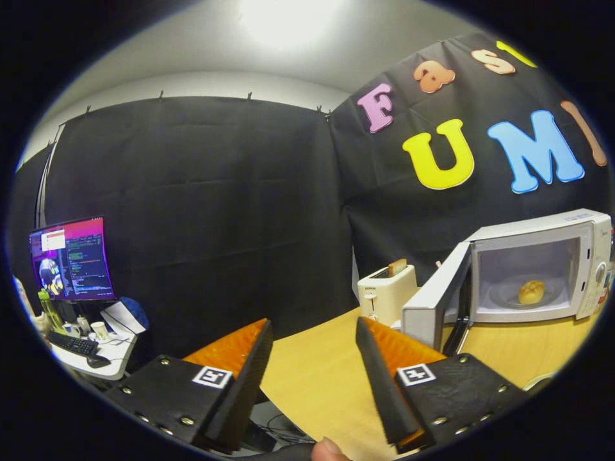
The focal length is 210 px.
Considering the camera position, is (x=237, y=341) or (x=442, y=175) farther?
(x=442, y=175)

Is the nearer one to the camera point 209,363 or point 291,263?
point 209,363

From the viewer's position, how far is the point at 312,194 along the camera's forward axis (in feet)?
3.35

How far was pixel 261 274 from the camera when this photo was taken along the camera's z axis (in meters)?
0.83

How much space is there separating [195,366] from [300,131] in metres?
1.25

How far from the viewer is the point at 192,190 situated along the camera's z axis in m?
0.78

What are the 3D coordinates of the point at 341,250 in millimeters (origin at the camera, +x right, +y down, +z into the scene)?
(168, 113, 1019)

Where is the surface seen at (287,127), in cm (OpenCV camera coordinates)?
(-11.5, -67.0, 105.7)

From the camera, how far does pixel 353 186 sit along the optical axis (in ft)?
3.46

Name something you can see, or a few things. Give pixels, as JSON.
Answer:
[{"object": "microwave", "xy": [539, 269]}]

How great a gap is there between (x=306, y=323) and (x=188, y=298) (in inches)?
20.67

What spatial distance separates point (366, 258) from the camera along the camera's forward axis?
1.03 metres

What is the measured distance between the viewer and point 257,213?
0.88 m

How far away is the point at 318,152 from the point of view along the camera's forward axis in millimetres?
1101

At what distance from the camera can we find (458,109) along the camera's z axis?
0.52 m

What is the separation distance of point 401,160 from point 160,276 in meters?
1.15

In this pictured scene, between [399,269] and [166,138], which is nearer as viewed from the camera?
[399,269]

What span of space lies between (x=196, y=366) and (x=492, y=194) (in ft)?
2.69
